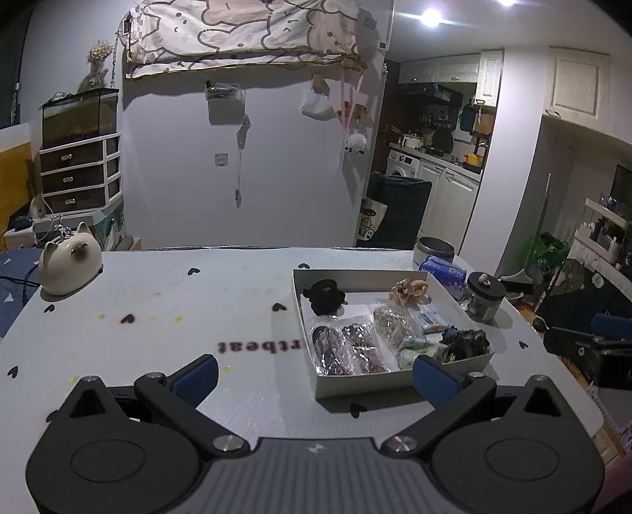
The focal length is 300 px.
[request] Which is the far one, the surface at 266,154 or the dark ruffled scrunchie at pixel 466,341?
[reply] The surface at 266,154.
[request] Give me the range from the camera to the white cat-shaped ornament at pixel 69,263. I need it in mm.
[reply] ~474 mm.
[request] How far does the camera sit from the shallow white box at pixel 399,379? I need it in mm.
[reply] ~403 mm.
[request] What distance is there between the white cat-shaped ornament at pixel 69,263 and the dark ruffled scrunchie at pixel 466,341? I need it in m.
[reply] ~0.80 m.
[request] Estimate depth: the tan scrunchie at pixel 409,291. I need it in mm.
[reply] ~592 mm.
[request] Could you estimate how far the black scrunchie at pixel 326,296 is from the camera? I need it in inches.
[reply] ~22 in.
